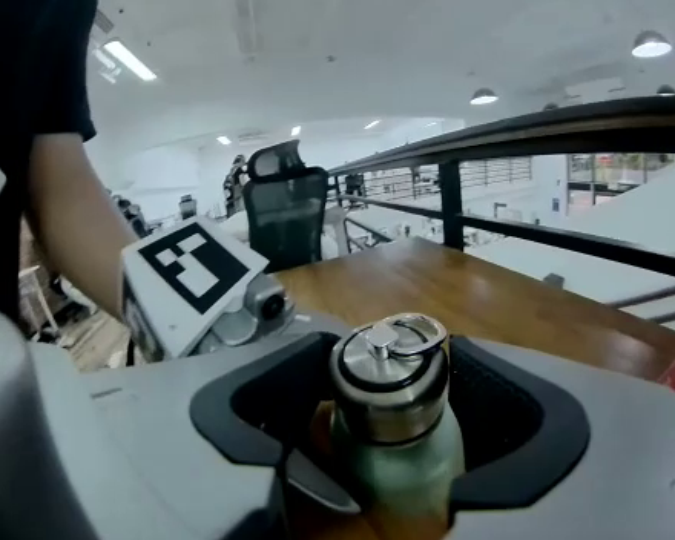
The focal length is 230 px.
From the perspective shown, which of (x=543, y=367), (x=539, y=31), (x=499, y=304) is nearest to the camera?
(x=543, y=367)

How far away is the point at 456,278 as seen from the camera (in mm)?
387

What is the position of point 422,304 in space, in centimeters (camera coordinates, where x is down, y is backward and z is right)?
(5.7, -34.7, 13.0)

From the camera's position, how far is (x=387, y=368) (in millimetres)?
87

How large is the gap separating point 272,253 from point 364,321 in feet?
3.026

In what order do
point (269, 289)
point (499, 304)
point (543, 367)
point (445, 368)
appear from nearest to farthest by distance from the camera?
point (543, 367) < point (445, 368) < point (269, 289) < point (499, 304)

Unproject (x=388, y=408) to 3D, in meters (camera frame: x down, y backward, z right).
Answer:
(0.052, -0.082, 0.017)

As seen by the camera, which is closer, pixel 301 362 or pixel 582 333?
pixel 301 362

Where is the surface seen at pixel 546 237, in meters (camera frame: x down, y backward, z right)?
(-0.048, -0.331, 0.397)

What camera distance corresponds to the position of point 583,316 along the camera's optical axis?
0.662 feet

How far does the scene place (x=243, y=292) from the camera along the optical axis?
0.147 m

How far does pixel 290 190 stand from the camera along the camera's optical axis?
107.4 cm

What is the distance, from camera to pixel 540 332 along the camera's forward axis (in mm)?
217

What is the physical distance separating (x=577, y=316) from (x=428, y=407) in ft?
0.979

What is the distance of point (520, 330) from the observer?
23.3 centimetres

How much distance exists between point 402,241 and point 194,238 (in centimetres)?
55.8

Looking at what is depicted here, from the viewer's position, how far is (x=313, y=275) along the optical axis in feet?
1.748

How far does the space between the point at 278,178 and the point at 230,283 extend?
1066 millimetres

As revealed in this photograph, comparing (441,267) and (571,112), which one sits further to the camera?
(441,267)

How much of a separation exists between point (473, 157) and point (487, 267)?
265mm

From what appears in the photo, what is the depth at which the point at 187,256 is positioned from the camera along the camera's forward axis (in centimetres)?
13.9

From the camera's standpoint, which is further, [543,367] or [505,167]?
[505,167]

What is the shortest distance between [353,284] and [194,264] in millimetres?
343
